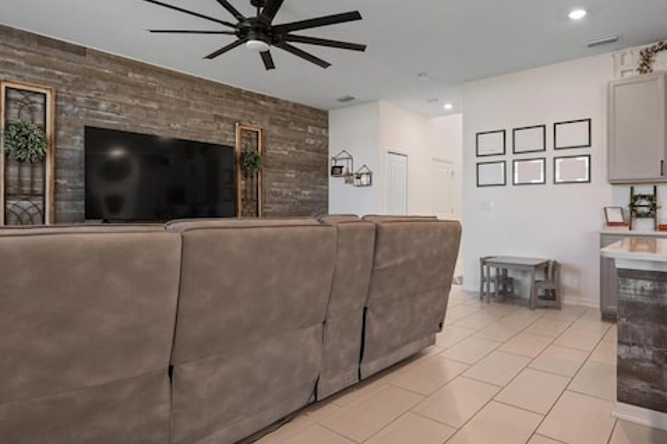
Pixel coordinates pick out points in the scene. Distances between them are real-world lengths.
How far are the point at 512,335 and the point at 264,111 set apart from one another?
14.9 feet

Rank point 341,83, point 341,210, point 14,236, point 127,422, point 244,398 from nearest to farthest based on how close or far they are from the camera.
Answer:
point 14,236 < point 127,422 < point 244,398 < point 341,83 < point 341,210

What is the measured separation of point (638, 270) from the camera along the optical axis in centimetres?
175

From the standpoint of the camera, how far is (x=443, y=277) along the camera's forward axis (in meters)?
2.62

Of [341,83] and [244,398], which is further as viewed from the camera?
[341,83]

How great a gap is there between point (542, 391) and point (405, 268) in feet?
3.39

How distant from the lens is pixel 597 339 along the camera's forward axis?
290 cm

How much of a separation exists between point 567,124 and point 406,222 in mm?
3043

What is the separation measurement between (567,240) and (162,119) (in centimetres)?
495

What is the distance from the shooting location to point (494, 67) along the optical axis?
14.3 feet

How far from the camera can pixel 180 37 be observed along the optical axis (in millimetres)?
3966

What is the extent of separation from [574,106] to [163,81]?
4824mm

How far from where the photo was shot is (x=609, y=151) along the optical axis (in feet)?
11.9

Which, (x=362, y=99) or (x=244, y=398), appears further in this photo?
(x=362, y=99)

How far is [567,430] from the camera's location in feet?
5.68

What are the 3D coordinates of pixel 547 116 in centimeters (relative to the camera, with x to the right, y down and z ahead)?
(250, -123, 419)

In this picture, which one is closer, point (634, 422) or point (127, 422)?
point (127, 422)

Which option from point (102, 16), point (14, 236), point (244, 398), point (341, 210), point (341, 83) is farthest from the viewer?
point (341, 210)

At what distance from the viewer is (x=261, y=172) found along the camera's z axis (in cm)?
578

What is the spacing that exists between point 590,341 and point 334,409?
7.17 feet

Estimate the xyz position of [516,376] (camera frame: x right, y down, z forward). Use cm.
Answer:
(115, 96, 232)

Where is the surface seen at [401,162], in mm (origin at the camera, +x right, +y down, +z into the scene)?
(1168, -1009, 6380)

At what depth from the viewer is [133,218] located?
4.52 metres
